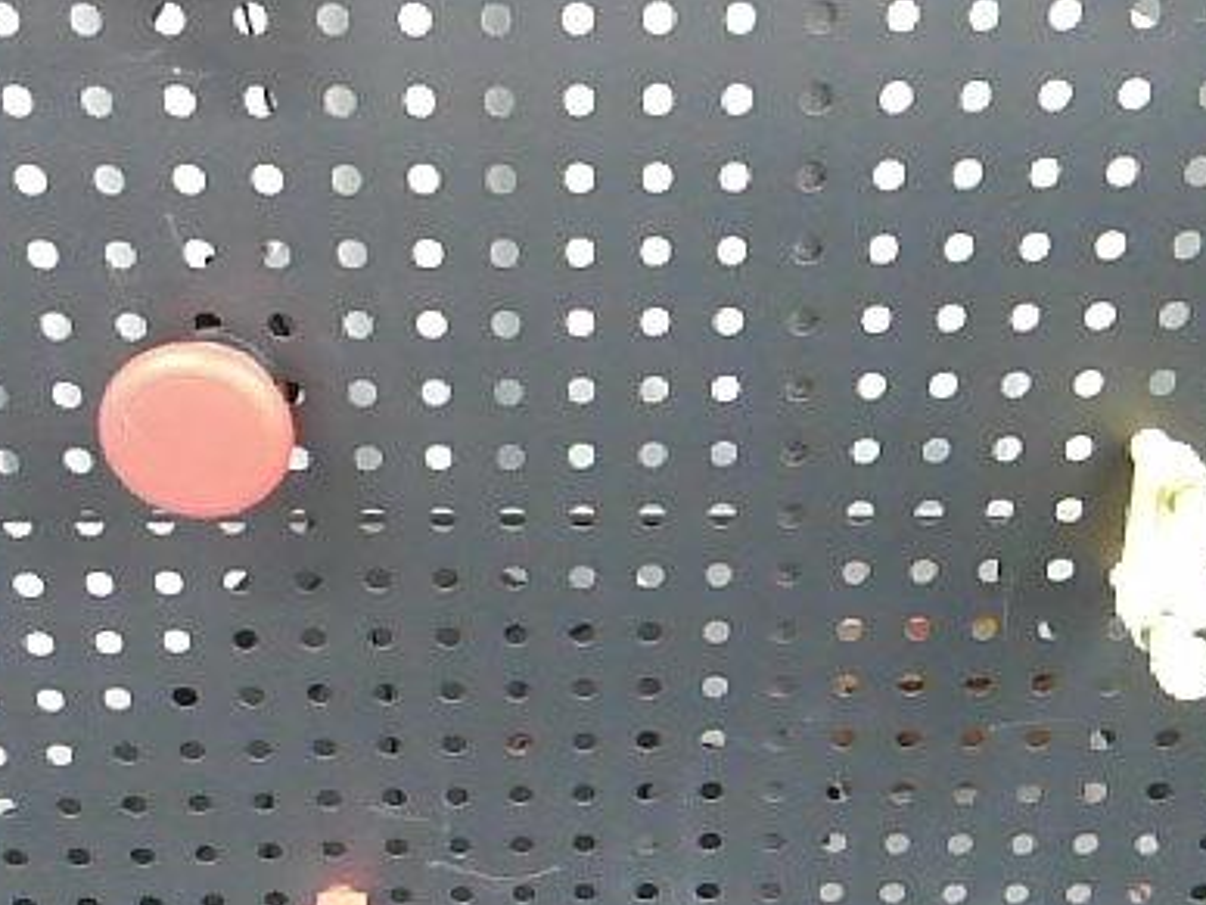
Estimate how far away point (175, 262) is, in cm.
31.7
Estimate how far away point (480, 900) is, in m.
0.395
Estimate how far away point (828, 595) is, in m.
0.357
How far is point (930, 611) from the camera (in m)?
0.358
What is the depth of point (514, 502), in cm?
34.4
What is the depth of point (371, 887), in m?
0.393
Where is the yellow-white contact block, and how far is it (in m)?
(1182, 527), 0.309 m
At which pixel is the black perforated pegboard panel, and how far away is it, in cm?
(355, 489), 34.2 cm
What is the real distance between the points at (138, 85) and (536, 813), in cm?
19.5
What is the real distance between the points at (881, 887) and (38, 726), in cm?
21.4
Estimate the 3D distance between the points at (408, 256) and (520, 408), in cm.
4.2
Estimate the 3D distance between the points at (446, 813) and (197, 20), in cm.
19.6
